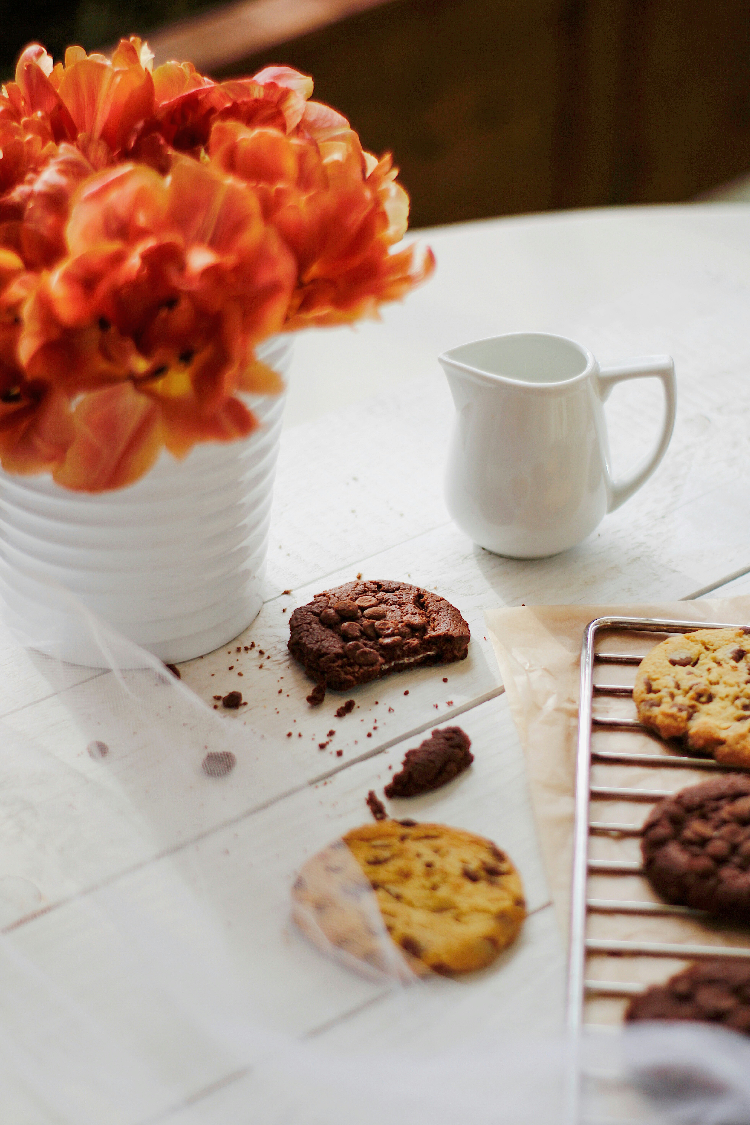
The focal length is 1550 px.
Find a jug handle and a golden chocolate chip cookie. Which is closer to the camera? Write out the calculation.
Jug handle: pixel (667, 425), depth ≈ 68.5 cm
Golden chocolate chip cookie: pixel (416, 894), depth ≈ 54.4 cm
Compare the depths: 54.4 < 68.5
Answer: golden chocolate chip cookie
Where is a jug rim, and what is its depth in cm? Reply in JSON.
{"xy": [509, 378], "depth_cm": 68.3}
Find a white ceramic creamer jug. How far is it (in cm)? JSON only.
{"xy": [538, 440], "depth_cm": 65.0}
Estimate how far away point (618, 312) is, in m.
0.88
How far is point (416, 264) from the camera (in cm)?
56.8
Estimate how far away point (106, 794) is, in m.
0.58
